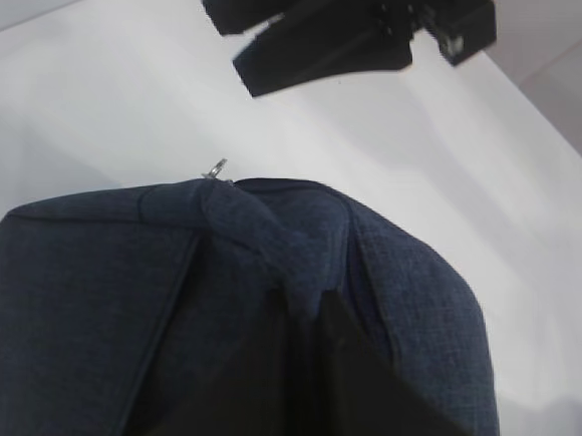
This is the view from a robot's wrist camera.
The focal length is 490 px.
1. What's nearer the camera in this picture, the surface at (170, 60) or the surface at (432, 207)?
The surface at (170, 60)
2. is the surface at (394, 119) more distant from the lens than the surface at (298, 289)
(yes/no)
Yes
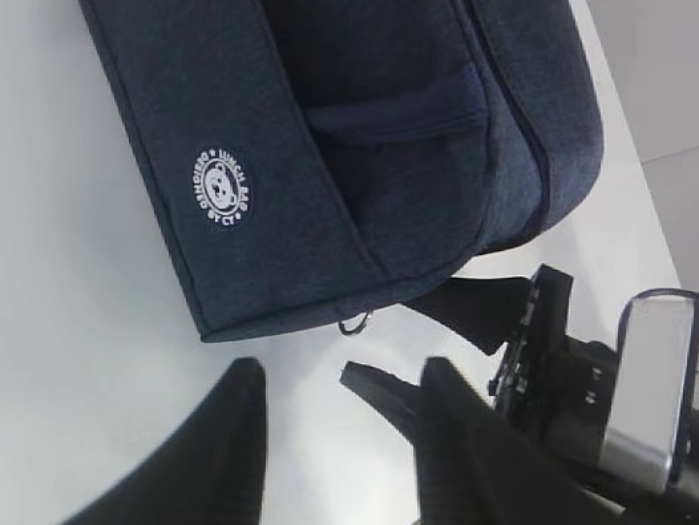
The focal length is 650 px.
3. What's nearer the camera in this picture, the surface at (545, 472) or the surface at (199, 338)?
The surface at (545, 472)
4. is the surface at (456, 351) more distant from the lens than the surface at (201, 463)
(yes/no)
Yes
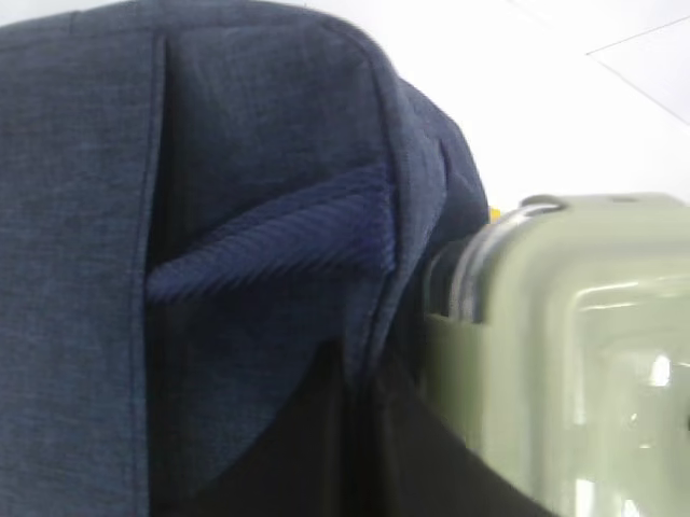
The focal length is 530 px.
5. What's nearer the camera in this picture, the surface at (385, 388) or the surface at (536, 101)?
The surface at (385, 388)
